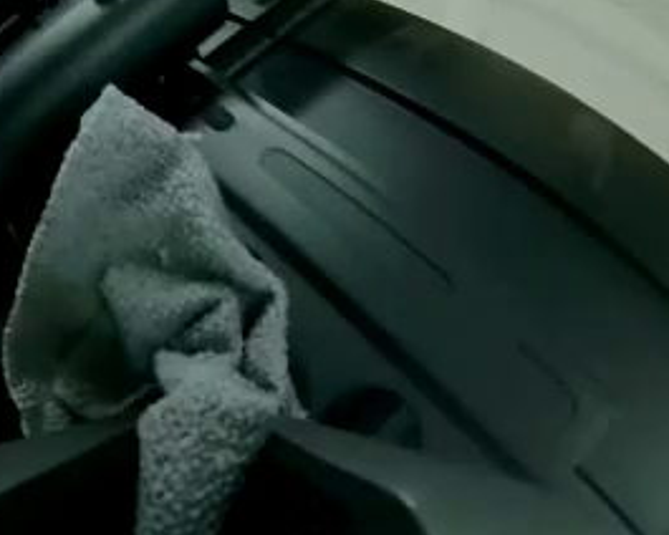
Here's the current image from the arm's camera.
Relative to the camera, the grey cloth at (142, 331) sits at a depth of 0.10 m.
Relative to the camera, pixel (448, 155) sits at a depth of 0.24 m.
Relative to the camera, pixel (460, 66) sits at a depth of 0.28 m.
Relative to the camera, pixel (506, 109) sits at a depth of 0.26 m.
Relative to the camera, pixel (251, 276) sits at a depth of 0.11 m.
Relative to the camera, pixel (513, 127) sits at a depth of 0.25 m.
